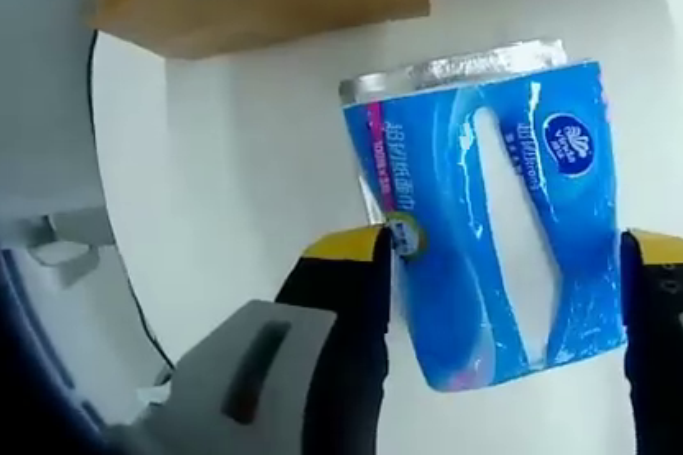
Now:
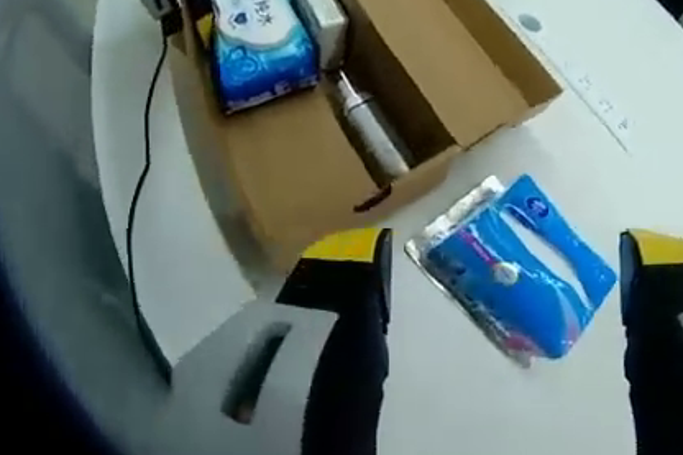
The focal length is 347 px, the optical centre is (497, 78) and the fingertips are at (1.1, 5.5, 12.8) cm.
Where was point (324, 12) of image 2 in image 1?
out of view
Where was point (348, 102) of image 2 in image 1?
out of view
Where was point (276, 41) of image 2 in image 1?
out of view
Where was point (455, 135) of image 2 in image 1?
out of view
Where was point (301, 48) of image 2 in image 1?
out of view
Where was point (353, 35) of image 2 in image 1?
out of view
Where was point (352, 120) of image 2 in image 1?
out of view
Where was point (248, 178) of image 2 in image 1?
out of view
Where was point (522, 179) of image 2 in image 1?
[584, 69]
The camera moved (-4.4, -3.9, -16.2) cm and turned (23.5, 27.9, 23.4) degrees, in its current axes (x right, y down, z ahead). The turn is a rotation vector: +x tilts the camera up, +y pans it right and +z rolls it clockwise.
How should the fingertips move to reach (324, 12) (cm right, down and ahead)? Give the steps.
Same point in image 1: out of view, so can't triangulate
Depth ≈ 28.1 cm
Right of the camera ≈ -15.7 cm
Down from the camera ≈ -6.0 cm
Offset = (right, down, depth) - fingertips = (-15.7, -6.0, 28.1) - (1.1, 5.5, 12.8) = (-16.8, -11.5, 15.3) cm
Would closing now pinch that exact spot? no
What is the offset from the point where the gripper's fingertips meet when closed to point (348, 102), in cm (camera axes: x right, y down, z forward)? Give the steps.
Same point in image 1: out of view, so can't triangulate
Depth ≈ 28.2 cm
Right of the camera ≈ -13.0 cm
Down from the camera ≈ 2.1 cm
Offset = (right, down, depth) - fingertips = (-13.0, 2.1, 28.2) - (1.1, 5.5, 12.8) = (-14.1, -3.4, 15.4) cm
Would closing now pinch that exact spot? no
